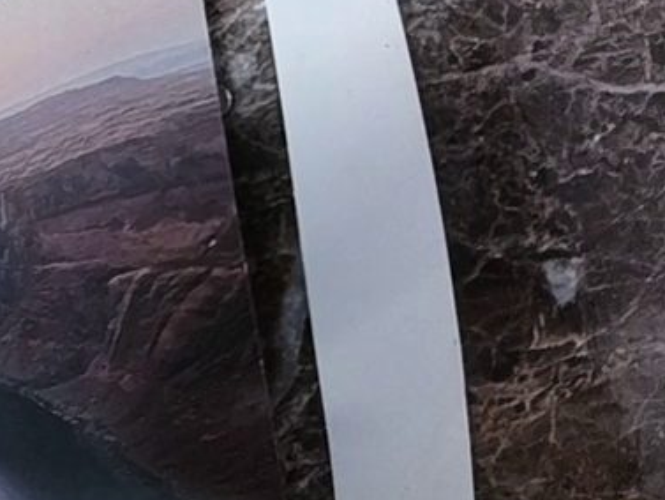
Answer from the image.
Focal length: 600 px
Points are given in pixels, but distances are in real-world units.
The point at 505,106 and the point at 154,205 are 6.9 centimetres apart.
Straight-line distance, the point at 161,318 to the point at 637,424: 9.1 centimetres.
The distance between the lens and the point at 64,159 is 12.0 centimetres.
The camera is separated from the point at 637,424 by 9.5 centimetres.
The point at 424,386 lies at a distance from the point at 524,55 of about 6.2 centimetres.
The photo places the point at 524,55 at a depth of 10.3 centimetres.
From the viewpoint of this photo, the point at 505,106 is 10.4 centimetres away.
